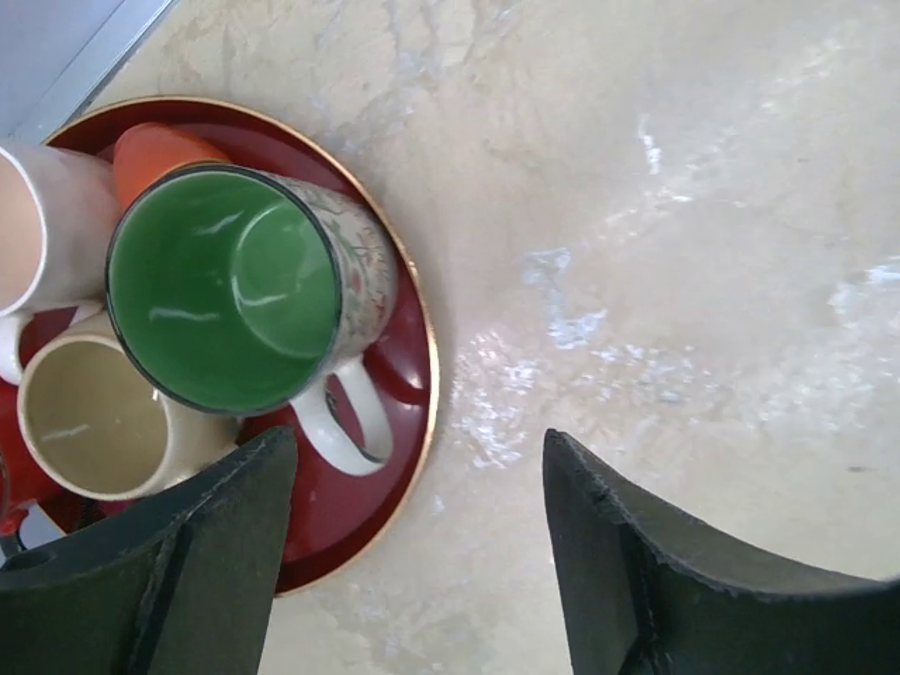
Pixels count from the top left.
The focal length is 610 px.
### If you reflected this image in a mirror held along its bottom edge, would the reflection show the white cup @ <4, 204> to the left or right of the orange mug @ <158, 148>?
Left

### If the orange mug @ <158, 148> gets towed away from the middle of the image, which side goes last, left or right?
Right

